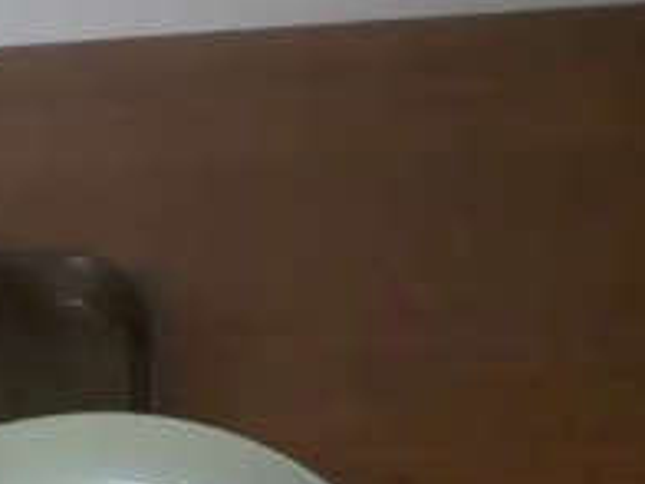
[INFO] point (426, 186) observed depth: 48.1 cm
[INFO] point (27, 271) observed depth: 41.4 cm
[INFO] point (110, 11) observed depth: 60.8 cm
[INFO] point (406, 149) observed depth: 50.6 cm
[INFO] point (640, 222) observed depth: 46.0 cm
